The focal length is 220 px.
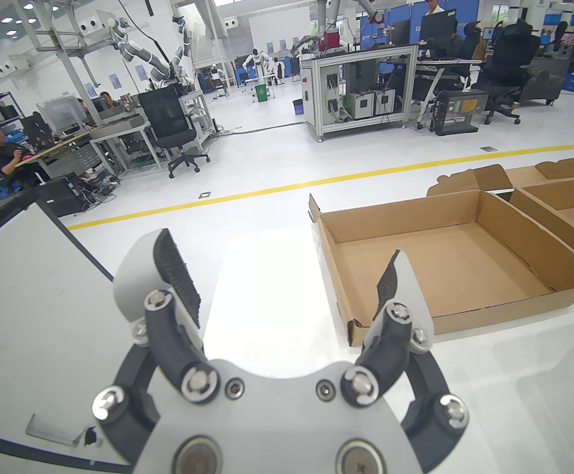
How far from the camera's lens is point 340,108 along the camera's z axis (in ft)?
9.659

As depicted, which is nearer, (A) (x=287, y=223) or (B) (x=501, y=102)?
(A) (x=287, y=223)

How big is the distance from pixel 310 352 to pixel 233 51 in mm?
7674

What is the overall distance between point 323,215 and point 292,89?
6609 millimetres

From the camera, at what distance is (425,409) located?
64mm

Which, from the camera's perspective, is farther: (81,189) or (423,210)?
(81,189)

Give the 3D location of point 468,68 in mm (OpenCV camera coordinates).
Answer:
(2202, -1992, 2249)

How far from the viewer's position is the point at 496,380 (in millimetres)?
217

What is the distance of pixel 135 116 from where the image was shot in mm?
3049

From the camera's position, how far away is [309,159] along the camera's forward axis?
101.55 inches

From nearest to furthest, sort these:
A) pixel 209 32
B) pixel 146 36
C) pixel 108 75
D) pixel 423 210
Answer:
1. pixel 423 210
2. pixel 146 36
3. pixel 108 75
4. pixel 209 32

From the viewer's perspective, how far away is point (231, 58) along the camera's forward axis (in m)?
5.847

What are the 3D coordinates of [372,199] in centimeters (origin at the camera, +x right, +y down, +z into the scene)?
(77.4, -32.5, 176.8)

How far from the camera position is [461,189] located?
43.2 cm

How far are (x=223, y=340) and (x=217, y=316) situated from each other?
46 millimetres

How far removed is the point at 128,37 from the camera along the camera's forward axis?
9.878 ft

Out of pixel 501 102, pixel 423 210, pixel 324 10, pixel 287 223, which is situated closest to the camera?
pixel 423 210

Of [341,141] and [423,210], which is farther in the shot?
[341,141]

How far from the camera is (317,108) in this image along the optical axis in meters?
2.782

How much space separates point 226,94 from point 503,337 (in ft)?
25.101

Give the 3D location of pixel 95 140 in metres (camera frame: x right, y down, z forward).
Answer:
(-2.724, -1.460, 3.002)

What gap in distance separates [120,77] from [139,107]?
3.399ft

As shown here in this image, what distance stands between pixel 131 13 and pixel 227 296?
5.227 metres
